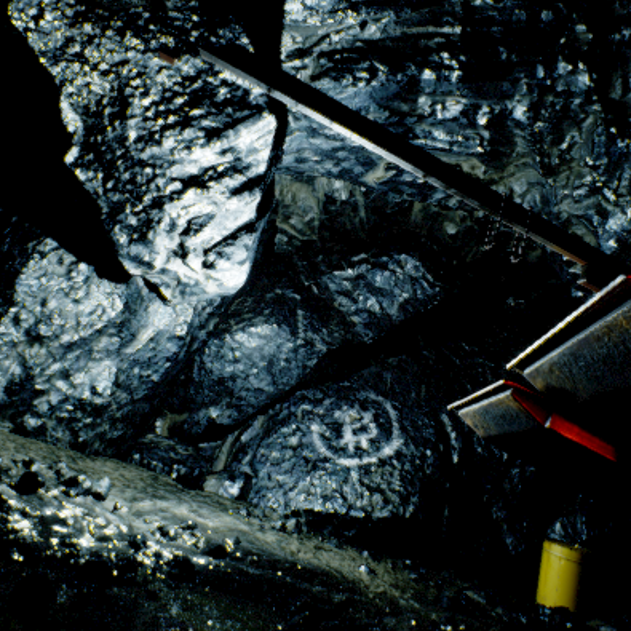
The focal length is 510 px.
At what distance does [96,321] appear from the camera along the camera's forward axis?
8545mm

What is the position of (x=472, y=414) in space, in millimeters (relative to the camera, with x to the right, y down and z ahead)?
(1416, 872, 4606)

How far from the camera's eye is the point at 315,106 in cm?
425

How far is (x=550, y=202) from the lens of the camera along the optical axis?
717 cm

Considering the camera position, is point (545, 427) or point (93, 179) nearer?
point (545, 427)

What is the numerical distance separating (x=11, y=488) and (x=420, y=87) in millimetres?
6192

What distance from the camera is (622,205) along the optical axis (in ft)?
20.3

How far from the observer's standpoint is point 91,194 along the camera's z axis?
5245 millimetres

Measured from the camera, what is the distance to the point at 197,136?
477 centimetres

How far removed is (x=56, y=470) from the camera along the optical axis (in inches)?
263

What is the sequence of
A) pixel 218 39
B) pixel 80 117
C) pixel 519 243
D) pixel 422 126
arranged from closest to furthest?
1. pixel 218 39
2. pixel 80 117
3. pixel 422 126
4. pixel 519 243

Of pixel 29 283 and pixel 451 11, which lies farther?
pixel 29 283

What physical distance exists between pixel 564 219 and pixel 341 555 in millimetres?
6171

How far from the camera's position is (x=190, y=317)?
9915mm

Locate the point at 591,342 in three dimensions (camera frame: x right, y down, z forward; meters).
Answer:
(1.32, 0.12, 2.37)

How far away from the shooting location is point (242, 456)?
1067 centimetres

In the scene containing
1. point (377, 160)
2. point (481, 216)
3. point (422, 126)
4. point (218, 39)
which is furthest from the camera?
point (481, 216)

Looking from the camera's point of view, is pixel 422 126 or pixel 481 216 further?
pixel 481 216

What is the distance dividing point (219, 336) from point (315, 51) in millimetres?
6536

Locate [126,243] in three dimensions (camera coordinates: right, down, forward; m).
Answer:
(-2.18, -0.86, 6.05)

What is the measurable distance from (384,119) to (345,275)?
5519 mm

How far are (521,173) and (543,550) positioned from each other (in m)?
6.74

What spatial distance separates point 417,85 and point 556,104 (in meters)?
1.69
